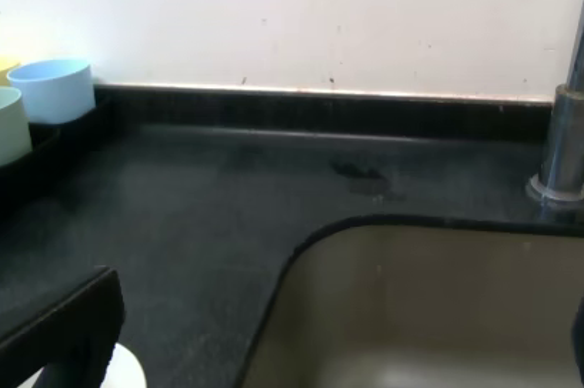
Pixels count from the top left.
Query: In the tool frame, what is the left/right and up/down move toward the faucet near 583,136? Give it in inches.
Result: Right: 7.3in; down: 4.0in
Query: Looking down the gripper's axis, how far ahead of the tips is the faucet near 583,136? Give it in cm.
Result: About 26.8cm
